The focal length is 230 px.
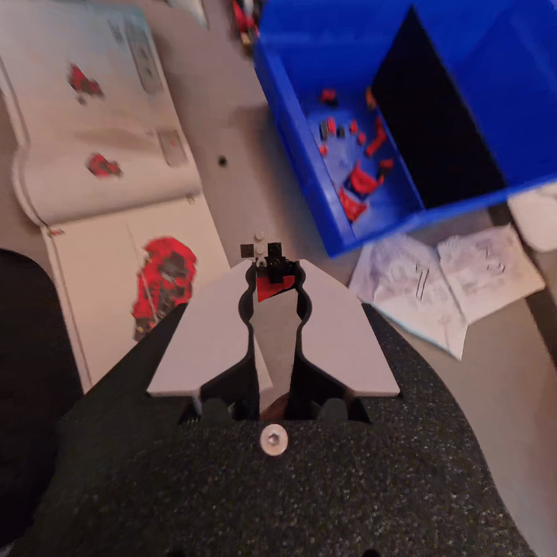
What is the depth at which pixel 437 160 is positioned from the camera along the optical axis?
23.8 cm

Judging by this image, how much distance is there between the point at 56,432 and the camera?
145mm

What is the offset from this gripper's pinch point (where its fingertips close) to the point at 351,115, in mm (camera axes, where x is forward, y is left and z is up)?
(130, -87, 181)

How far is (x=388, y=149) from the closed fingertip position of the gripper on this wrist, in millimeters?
233

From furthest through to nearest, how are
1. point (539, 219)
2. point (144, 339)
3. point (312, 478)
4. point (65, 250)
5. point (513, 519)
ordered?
point (539, 219) → point (513, 519) → point (65, 250) → point (144, 339) → point (312, 478)

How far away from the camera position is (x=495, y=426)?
0.231m

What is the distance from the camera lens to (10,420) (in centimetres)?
14.0

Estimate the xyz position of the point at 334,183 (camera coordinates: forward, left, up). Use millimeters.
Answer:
(249, -59, 102)

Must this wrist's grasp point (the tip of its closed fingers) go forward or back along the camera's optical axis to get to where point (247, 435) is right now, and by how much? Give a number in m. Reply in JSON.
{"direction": "back", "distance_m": 0.093}

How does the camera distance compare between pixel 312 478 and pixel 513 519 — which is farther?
pixel 513 519

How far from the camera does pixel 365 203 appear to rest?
0.827 feet

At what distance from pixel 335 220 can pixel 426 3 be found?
0.791ft

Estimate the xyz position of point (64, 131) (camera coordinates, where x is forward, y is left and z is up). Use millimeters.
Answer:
(198, 181, 125)

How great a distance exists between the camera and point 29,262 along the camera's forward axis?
16.7 cm

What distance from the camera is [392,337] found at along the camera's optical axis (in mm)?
79

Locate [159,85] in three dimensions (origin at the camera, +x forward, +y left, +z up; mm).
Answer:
(224, 114, 185)

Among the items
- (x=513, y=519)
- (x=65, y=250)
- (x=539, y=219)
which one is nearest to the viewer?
(x=65, y=250)

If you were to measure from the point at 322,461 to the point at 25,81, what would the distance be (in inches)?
12.98

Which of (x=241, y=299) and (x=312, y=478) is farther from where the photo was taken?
(x=241, y=299)

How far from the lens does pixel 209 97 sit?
24.0cm

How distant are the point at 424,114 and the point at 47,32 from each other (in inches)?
13.57

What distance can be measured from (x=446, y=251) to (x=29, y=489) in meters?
0.383

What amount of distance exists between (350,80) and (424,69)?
0.078m

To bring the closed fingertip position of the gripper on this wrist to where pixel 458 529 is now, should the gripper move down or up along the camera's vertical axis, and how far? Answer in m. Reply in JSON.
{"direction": "down", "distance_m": 0.051}

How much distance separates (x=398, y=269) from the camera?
0.240m

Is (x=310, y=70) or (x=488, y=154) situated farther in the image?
(x=310, y=70)

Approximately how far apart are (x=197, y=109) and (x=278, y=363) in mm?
258
